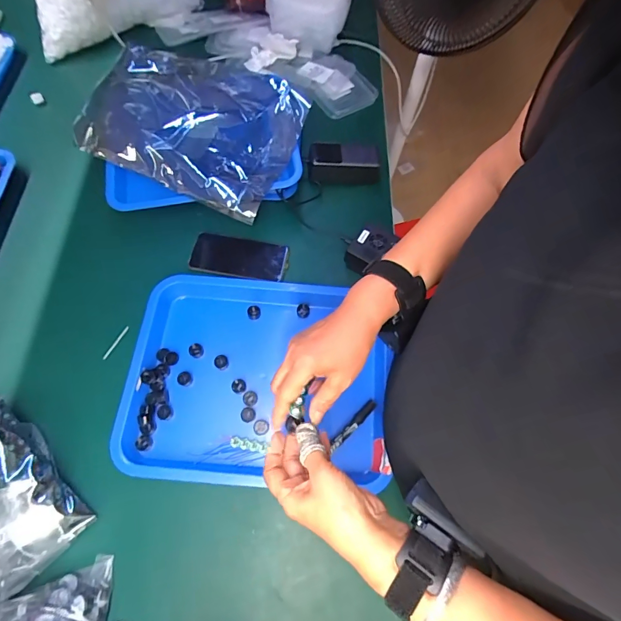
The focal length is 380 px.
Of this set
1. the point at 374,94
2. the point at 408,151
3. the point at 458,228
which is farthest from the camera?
the point at 408,151

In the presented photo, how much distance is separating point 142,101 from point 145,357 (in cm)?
44.2

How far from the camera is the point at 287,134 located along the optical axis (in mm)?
653

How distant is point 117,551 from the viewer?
48.8 centimetres

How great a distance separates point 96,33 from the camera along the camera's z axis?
2.452ft

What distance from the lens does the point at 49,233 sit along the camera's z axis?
0.86 m

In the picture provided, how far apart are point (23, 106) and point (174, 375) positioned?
2.048 feet

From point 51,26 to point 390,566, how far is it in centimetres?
101.0

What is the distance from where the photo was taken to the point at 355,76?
0.82 metres

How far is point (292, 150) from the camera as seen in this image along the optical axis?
2.141 feet

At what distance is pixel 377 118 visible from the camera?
2.671 feet

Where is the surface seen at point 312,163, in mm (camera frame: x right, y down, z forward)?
(3, -265, 687)

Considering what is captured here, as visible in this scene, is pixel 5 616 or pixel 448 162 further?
pixel 448 162

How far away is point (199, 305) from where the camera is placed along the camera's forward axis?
0.63m

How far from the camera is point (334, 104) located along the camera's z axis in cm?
79.2

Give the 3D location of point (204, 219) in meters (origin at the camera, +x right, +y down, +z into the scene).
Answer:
(-0.194, -0.166, 0.695)

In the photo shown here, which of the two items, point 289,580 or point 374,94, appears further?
point 374,94

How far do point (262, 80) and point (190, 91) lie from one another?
13.0 cm

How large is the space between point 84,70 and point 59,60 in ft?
0.15

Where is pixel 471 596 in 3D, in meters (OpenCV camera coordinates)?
(0.112, 0.199, 0.265)

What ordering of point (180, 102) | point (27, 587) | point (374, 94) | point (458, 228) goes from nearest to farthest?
point (458, 228)
point (27, 587)
point (180, 102)
point (374, 94)

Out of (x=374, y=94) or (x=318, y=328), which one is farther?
(x=374, y=94)

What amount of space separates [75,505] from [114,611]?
134mm
